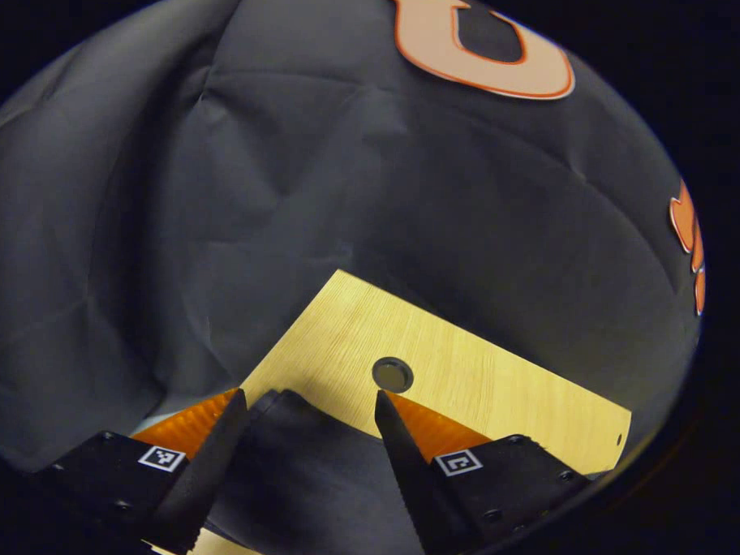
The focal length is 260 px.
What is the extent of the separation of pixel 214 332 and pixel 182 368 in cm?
20.9

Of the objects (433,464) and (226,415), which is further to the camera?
(226,415)

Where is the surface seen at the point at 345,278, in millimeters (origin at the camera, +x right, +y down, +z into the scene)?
(-40, 2, 418)

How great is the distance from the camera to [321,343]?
308 millimetres

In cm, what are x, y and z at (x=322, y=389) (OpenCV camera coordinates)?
(-4.8, 14.1, 26.2)

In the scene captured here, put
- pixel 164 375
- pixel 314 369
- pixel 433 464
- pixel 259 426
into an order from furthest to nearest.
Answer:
pixel 164 375, pixel 314 369, pixel 259 426, pixel 433 464

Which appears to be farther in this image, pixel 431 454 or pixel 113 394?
pixel 113 394

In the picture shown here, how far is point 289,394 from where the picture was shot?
9.29 inches

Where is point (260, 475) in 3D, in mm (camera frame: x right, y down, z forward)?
(-88, 211, 159)

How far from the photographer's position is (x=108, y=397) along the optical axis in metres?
0.337

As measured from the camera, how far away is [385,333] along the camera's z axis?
0.357 metres

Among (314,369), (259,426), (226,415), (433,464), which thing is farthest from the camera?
(314,369)

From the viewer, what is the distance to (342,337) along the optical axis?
0.326 metres

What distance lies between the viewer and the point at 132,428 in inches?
17.53

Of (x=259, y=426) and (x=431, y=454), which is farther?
(x=259, y=426)

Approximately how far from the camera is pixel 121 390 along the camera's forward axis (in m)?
0.382

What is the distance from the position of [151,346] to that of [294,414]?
51.8 cm

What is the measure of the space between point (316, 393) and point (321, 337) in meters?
0.083

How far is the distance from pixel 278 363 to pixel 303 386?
0.134 ft

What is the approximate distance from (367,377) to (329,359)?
55 mm

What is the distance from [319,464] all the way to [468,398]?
228 mm

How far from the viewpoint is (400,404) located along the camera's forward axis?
0.130 m

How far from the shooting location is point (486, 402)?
12.53 inches
